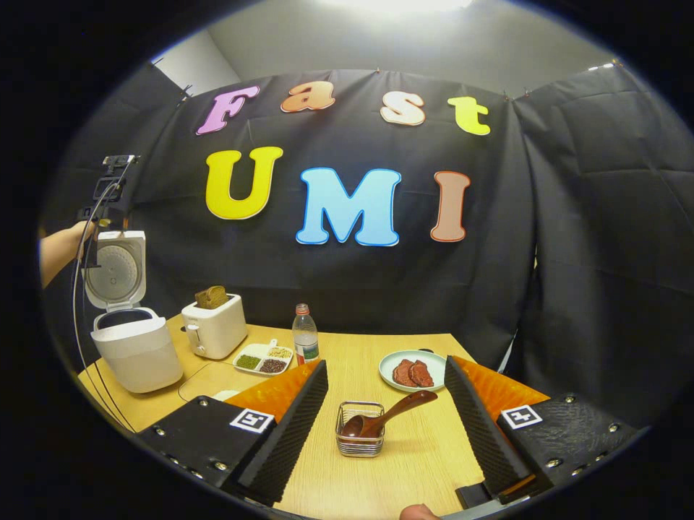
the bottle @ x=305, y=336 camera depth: 509 millimetres
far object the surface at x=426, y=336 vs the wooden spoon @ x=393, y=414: The surface at x=426, y=336
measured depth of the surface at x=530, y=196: 659 millimetres
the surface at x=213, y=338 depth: 534 millimetres
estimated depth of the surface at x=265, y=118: 727 millimetres
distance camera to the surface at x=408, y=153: 741 millimetres
